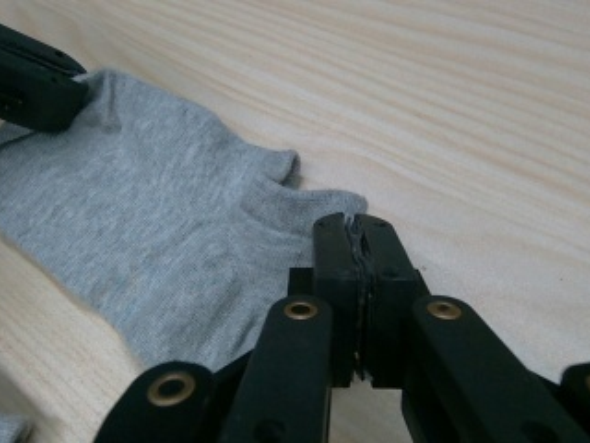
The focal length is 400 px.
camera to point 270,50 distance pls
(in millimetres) The depth is 185 mm.
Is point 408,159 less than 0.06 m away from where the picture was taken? no
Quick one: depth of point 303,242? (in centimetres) It's roughly 11.7 cm from the lens.
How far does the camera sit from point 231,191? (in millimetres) 137 mm, roughly.
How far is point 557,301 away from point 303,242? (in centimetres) My estimate is 7.8 cm.
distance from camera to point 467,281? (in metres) It's roughly 0.122 m from the lens.
